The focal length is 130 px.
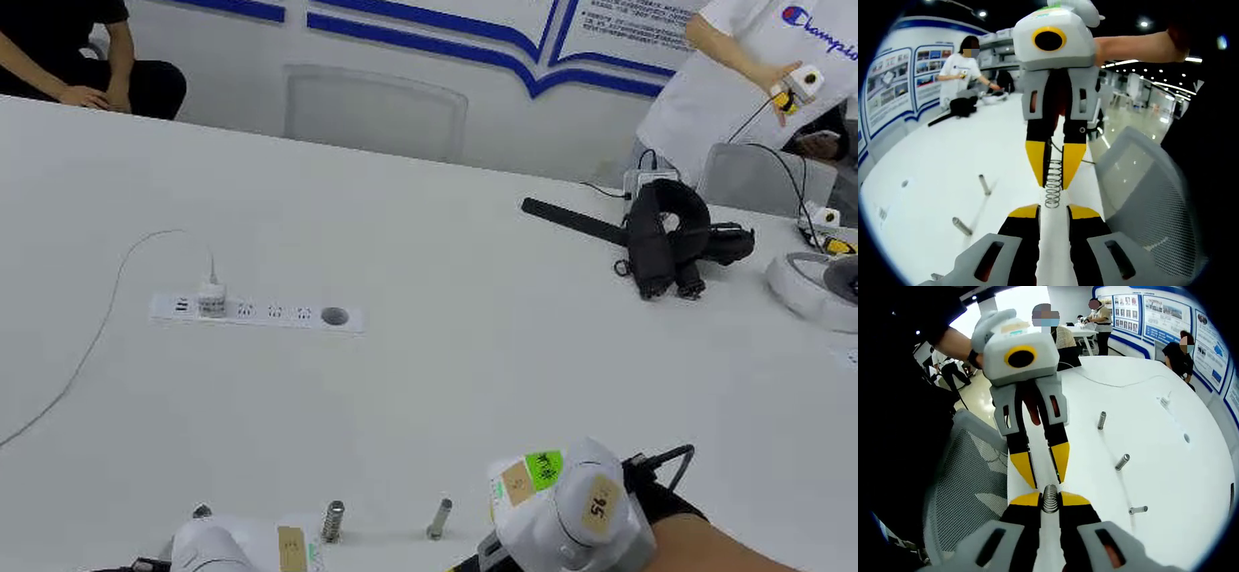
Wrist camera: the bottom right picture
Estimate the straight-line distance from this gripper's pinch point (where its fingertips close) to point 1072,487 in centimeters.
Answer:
13.7

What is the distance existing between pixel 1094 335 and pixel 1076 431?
2340 mm

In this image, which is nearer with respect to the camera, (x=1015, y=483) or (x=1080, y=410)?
(x=1015, y=483)

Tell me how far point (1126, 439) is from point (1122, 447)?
0.031 metres

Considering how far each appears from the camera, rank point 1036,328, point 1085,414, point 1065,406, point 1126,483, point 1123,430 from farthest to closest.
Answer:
1. point 1085,414
2. point 1123,430
3. point 1126,483
4. point 1065,406
5. point 1036,328

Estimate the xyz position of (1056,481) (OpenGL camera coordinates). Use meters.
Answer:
(0.014, -0.104, -0.258)

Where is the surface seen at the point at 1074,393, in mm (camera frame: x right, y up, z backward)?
(85, 143, -431)

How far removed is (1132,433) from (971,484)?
431mm

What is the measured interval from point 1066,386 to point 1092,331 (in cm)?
188.6

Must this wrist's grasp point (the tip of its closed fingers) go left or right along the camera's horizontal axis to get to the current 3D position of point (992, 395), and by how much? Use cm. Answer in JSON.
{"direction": "left", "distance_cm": 7.2}

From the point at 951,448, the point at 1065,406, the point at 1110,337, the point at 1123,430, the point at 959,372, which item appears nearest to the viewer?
the point at 1065,406

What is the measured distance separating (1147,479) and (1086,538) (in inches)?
10.93

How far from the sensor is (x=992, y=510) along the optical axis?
239 mm

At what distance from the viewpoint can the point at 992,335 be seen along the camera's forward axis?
78 mm

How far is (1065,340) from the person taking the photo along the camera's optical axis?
2.616ft

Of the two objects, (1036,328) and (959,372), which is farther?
(959,372)

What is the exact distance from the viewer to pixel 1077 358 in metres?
0.551

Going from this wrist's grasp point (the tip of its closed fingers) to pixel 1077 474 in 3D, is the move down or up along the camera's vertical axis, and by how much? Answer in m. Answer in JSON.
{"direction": "down", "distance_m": 0.028}

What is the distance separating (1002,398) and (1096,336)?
2507 millimetres

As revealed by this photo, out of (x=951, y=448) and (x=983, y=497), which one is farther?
(x=983, y=497)

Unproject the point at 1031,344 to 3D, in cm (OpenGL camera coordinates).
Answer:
(-1.6, 7.0, -7.9)

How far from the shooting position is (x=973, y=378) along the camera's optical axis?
287.4cm

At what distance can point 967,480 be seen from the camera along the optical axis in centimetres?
22.0

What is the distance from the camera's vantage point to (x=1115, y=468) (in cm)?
25.3

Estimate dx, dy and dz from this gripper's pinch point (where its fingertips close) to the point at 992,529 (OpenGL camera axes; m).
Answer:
(-0.035, 0.012, 0.080)

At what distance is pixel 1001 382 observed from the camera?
4.77 inches

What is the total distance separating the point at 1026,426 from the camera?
1.202 feet
